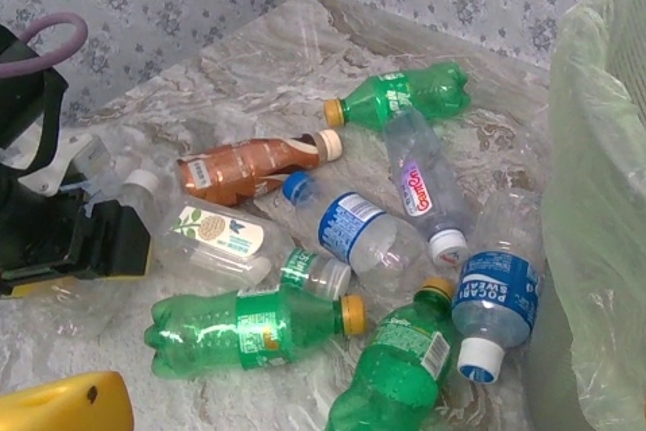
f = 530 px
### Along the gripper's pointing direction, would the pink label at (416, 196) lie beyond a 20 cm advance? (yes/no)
Yes

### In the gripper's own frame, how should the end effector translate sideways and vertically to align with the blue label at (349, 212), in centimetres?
It's 2.8 cm left and 13.2 cm down in the gripper's frame.

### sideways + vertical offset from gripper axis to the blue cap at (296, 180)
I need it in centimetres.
To line the gripper up with the blue cap at (296, 180) in its own frame, it should move 8.2 cm left and 12.9 cm down.

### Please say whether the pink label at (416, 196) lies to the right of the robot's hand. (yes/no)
Yes

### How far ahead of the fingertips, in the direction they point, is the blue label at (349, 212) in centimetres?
Around 32.6 cm to go.

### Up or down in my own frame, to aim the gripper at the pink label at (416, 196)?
In the gripper's own frame, pointing straight at the pink label at (416, 196) requires the gripper to move down.

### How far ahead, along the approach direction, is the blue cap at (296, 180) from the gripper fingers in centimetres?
38.7 cm.

